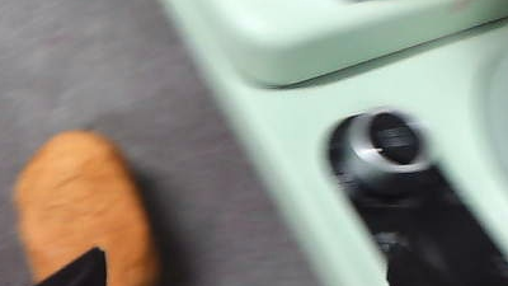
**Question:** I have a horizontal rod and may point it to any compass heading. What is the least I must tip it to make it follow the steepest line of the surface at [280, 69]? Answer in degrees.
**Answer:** 86

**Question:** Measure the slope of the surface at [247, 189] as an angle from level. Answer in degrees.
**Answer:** 0

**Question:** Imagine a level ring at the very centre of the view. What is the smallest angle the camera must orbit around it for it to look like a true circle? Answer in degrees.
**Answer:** 34

